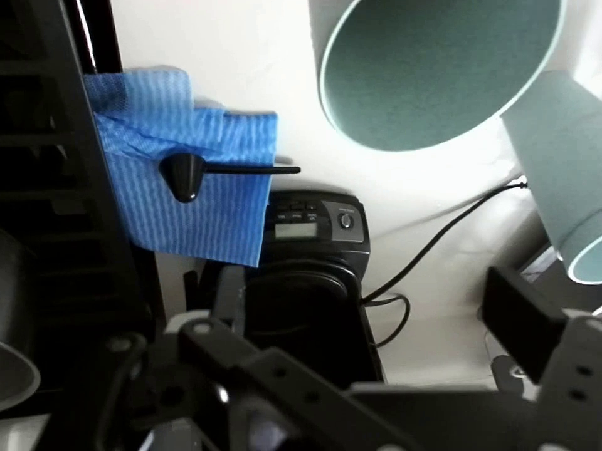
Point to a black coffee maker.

<307, 298>

